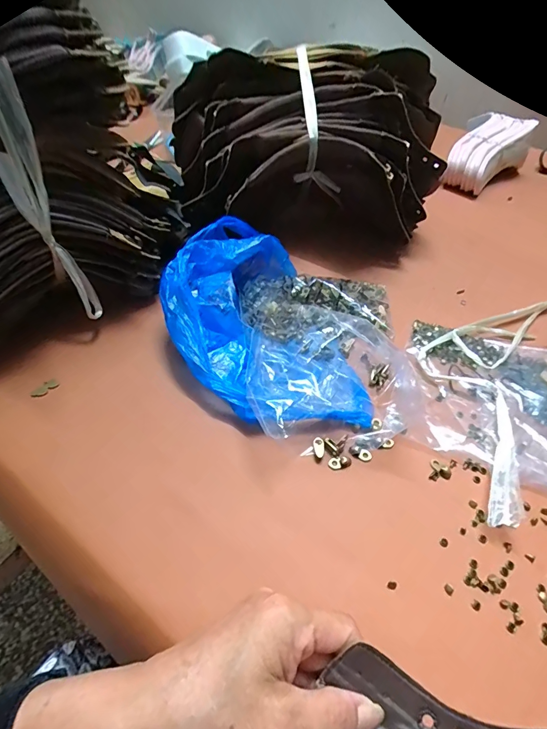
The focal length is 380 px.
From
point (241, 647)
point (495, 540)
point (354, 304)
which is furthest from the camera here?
point (354, 304)

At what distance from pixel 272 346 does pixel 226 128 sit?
25.1 cm

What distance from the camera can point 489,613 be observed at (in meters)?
0.245

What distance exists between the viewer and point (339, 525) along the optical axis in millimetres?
283

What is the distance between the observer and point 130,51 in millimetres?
979

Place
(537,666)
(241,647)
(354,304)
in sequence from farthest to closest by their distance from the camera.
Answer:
(354,304) → (537,666) → (241,647)

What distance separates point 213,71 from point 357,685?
0.538 metres

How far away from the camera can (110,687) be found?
0.574ft

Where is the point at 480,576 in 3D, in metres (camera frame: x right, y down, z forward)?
(0.139, 0.143, 0.259)

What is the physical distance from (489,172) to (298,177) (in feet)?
1.167

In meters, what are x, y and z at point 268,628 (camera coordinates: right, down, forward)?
(-0.002, 0.125, 0.182)

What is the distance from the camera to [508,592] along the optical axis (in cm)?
25.3

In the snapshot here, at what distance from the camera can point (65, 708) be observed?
171 millimetres

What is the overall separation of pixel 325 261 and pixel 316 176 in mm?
164

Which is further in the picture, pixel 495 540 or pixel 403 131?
pixel 403 131

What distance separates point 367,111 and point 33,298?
1.317 feet

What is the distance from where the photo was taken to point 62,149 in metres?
0.329

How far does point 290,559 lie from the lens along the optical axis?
273mm

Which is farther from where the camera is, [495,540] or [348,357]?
[348,357]

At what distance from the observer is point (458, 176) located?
0.609m

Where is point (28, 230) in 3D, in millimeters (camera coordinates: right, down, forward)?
(-211, -115, 331)

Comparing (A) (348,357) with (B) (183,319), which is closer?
(B) (183,319)
